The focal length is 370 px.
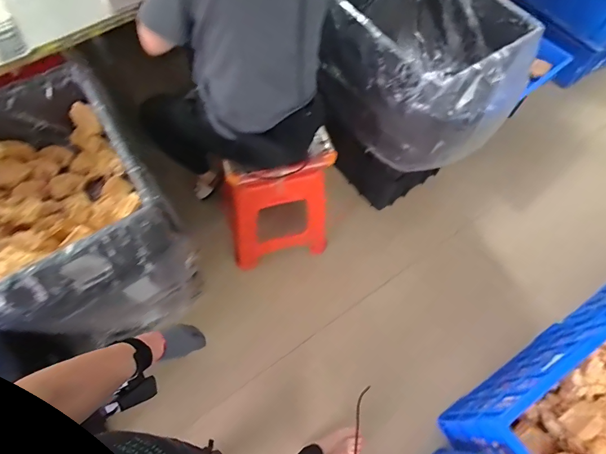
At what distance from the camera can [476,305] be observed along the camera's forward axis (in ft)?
4.623

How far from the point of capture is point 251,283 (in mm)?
1388

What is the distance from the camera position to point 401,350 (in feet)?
4.514

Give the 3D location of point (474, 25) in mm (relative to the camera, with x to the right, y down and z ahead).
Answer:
(515, -610, 1179)

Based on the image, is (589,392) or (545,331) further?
(545,331)

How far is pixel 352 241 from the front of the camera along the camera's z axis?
1.440m

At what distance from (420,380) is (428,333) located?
165 millimetres

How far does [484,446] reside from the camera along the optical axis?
40.97 inches

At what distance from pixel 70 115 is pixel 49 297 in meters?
0.532

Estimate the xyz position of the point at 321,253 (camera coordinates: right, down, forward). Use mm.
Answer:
(67, 101, 1418)

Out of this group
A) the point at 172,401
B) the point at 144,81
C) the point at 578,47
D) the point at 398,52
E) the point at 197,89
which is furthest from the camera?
the point at 578,47

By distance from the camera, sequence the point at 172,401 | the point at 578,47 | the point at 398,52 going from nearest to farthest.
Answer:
the point at 398,52 < the point at 172,401 < the point at 578,47

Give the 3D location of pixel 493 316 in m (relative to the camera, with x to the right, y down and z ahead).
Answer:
(0.672, 0.320, 1.388)

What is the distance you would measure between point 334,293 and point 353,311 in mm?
95

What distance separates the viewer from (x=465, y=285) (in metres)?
1.430

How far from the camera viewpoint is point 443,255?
146.3 cm

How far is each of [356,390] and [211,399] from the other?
52.0cm

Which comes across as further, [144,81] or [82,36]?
[144,81]

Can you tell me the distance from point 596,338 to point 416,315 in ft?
1.688

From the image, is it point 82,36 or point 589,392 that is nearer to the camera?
point 82,36

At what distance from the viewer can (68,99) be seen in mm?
942

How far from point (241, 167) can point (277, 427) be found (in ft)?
2.845

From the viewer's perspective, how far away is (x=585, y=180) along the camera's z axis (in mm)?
1773
